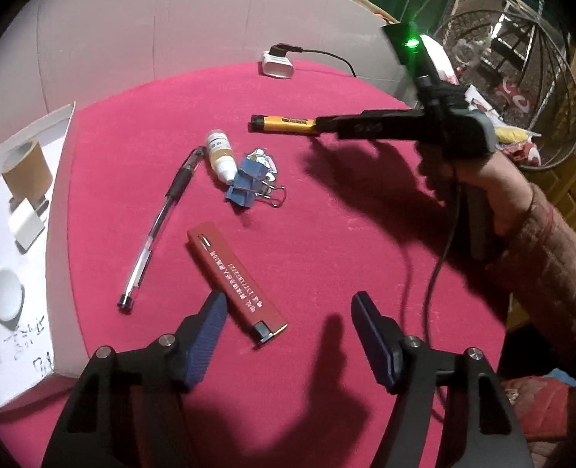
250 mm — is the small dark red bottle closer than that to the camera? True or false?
The camera can't see the small dark red bottle from here.
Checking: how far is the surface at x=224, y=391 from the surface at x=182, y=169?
I'd say 153 mm.
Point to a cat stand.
I don't see the cat stand anywhere in the frame.
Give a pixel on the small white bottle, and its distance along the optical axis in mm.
x=219, y=153, 167 mm
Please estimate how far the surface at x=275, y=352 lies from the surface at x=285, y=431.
Approximately 44 mm.
